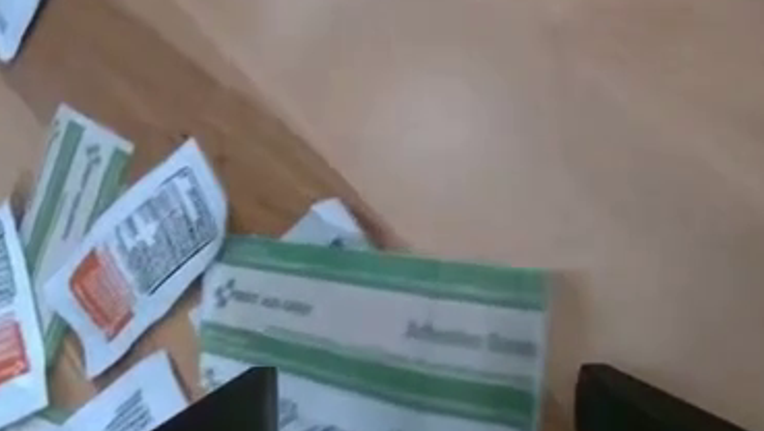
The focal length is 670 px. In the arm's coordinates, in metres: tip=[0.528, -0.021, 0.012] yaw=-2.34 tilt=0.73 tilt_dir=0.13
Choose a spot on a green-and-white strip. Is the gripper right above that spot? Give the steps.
Green-and-white strip: at (384, 371)
Where the gripper would land: (467, 384)
Offset right in the image: about -0.017 m
Offset up in the image: about 0.002 m
Image right, in the arm's axes = (cos(yaw), sin(yaw)) = (cos(-2.34), sin(-2.34)) = (-0.696, -0.718)
Image up, in the arm's axes = (-sin(yaw), cos(yaw)) = (0.718, -0.696)
Move = offset right * image right + offset up * image up = -0.017 * (-0.696, -0.718) + 0.002 * (0.718, -0.696) = (0.013, 0.011) m
Goal = tip + move = (0.528, -0.021) + (0.013, 0.011) = (0.541, -0.010) m
Distance to move = sqrt(0.013^2 + 0.011^2) = 0.017 m
Lined up (within 0.02 m)? 0.017 < 0.02, so yes
